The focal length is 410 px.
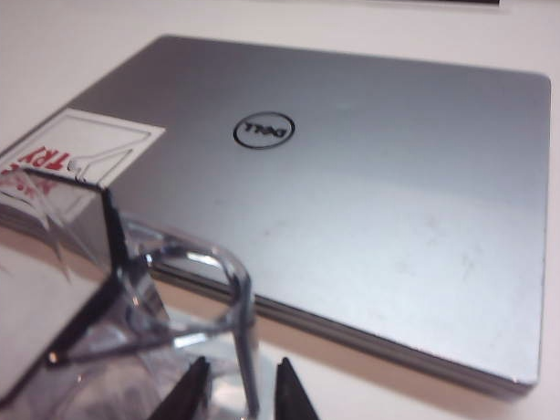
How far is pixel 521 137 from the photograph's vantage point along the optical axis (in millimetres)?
236

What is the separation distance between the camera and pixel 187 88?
1.033 feet

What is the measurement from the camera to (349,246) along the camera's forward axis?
0.637 ft

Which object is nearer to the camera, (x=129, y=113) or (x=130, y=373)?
(x=130, y=373)

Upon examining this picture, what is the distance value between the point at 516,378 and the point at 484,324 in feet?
0.071

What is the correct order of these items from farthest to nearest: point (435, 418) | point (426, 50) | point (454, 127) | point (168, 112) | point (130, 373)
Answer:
point (426, 50), point (168, 112), point (454, 127), point (130, 373), point (435, 418)

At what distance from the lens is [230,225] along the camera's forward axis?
21.2 centimetres

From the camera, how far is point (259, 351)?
183mm

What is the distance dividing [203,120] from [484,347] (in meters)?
0.211

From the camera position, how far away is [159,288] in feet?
0.698

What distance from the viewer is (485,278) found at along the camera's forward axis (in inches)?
6.89

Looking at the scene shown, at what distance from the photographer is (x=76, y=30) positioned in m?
0.478

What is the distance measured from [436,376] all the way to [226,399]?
0.281 feet

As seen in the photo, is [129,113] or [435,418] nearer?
[435,418]

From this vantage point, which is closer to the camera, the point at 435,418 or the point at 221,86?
the point at 435,418

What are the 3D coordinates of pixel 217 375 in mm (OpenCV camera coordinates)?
(-27, 71, 177)

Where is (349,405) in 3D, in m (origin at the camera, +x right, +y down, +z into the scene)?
(0.028, 0.077, 0.164)

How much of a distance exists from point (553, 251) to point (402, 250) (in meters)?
0.081

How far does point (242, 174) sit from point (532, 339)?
0.519 feet

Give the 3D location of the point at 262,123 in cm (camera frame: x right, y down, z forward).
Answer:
(-1.2, -5.6, 27.1)

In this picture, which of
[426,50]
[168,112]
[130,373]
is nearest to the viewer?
[130,373]

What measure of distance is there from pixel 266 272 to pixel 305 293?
0.070 feet

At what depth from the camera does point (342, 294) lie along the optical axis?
0.177 m
